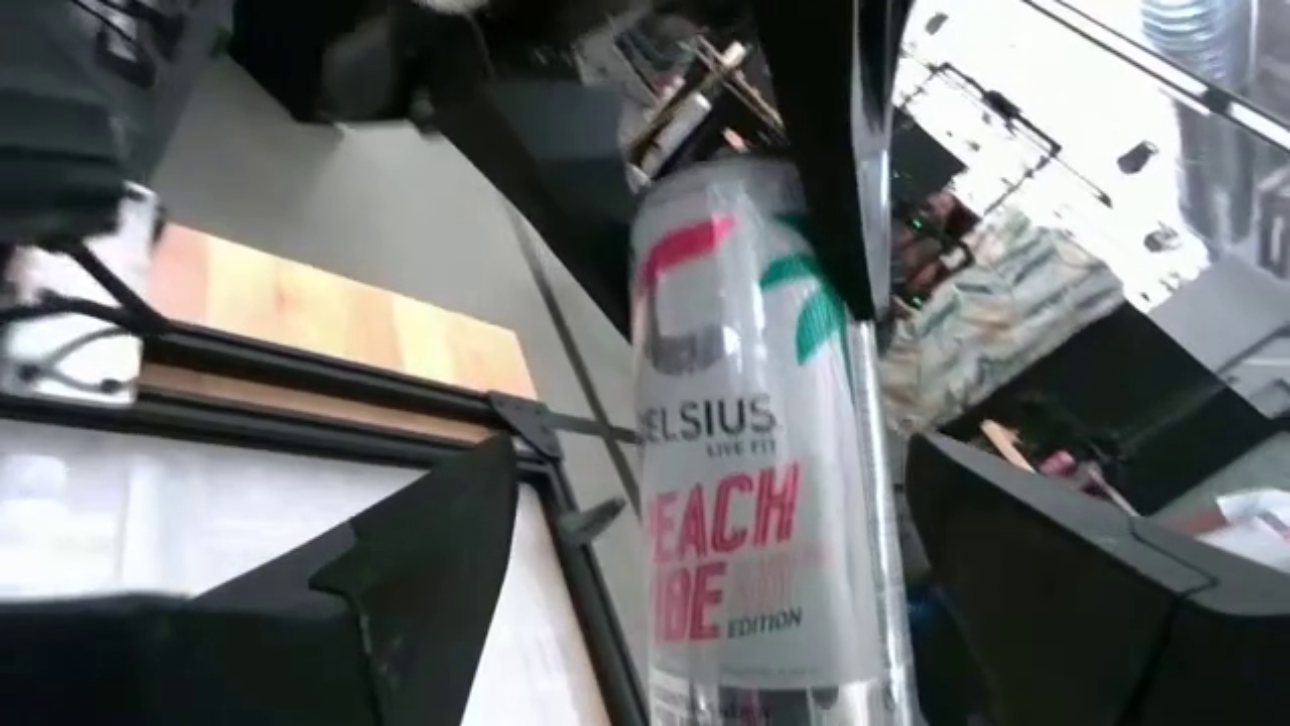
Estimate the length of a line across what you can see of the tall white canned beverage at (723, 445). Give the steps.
True size ≈ 4.6 cm
Opposite edges: (642, 449), (864, 439)
Size in pixels = √((864 - 642)² + (449 - 439)²) = 222 px
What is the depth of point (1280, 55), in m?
3.118
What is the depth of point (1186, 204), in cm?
350.8
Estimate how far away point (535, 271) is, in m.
2.620
